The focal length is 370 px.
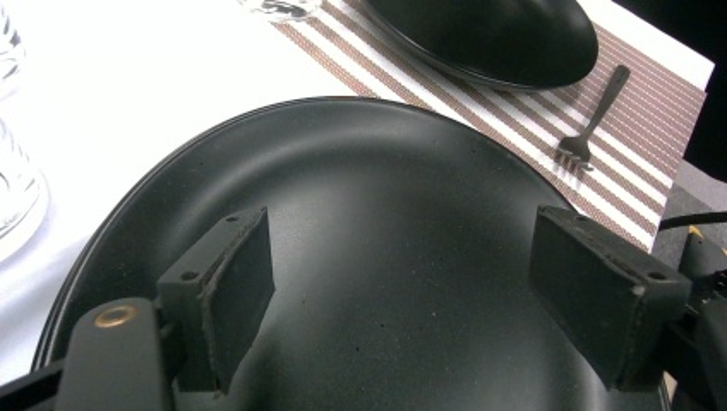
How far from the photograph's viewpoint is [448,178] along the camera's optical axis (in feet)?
0.612

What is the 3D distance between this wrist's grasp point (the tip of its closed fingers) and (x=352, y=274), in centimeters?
4.9

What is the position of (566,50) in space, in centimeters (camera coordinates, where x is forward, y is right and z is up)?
(29.6, 16.2, 12.5)

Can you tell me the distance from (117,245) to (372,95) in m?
0.168

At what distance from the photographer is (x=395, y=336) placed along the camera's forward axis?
14.7 centimetres

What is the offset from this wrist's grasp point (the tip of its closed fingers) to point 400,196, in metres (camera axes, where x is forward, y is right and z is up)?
(0.066, 0.008, 0.012)

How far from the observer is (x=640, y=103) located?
0.317 meters

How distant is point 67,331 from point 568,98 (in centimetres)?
33.3

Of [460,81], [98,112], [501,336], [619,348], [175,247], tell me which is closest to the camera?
[619,348]

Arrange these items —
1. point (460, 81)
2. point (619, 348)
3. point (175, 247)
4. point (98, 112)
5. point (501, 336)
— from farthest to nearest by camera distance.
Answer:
point (460, 81), point (98, 112), point (501, 336), point (175, 247), point (619, 348)

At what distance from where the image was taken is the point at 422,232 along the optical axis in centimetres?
17.3

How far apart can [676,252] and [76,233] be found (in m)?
1.601

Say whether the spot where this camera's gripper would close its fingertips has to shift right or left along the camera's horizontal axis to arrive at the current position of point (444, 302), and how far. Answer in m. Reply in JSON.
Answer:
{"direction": "right", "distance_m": 0.025}

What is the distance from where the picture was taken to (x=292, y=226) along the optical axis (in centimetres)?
16.0

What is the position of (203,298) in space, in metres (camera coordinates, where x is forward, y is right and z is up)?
(0.064, -0.028, -0.016)

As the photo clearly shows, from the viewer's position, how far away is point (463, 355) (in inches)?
5.88

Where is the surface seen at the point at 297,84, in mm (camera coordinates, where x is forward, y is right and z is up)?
(226, -41, 74)

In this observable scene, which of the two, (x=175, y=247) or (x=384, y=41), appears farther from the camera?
(x=384, y=41)

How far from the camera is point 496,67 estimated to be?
273mm

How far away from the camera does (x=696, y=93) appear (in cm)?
35.0

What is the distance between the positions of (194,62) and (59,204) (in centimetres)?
10.6

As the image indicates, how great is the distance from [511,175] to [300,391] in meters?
0.137

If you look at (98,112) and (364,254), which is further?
(98,112)

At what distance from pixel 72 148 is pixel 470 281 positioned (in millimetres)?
192

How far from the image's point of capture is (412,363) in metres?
0.143

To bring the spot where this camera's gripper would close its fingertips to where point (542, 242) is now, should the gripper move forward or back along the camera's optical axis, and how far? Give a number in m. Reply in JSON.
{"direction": "back", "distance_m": 0.020}

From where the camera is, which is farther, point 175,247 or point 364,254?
point 364,254
